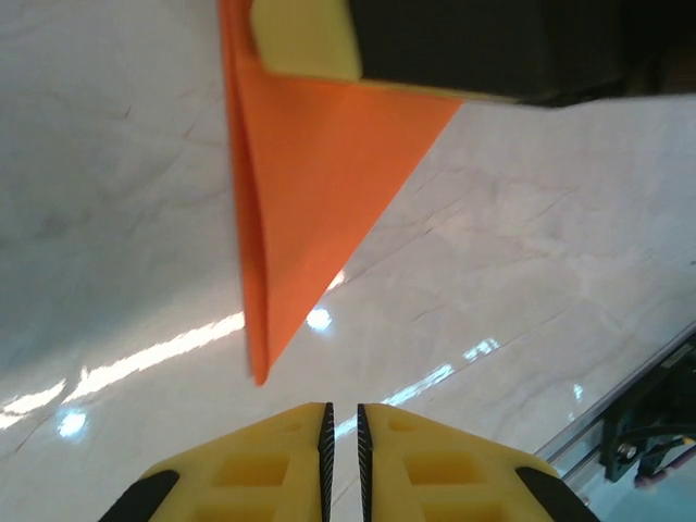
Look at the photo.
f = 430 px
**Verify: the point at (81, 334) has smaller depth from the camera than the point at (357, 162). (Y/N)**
Y

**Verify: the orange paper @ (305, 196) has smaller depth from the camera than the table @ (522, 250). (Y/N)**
Y

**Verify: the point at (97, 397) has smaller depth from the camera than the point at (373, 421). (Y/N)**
N

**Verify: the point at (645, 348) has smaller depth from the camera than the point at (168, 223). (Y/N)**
N

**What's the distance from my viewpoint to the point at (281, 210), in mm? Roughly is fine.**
131 mm

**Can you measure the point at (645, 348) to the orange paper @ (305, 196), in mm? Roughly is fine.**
323 mm

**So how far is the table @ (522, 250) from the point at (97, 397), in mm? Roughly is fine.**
183 mm

